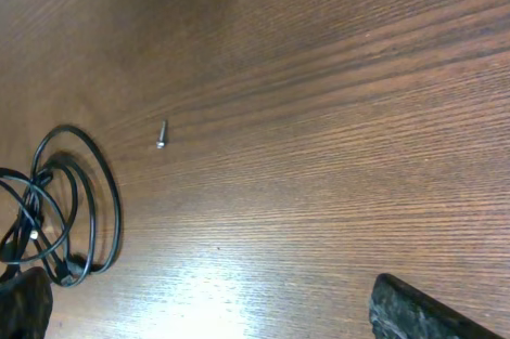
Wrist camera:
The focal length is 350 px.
Prompt: Where does the tiny screw at (163, 133) sit, left or right, with respect to the gripper? Answer in a sentence.
Response: The answer is left.

Prompt: how far ahead of the gripper tips is the tiny screw at (163, 133) along its axis
Tell me briefly.
Response: Roughly 0.208 meters.

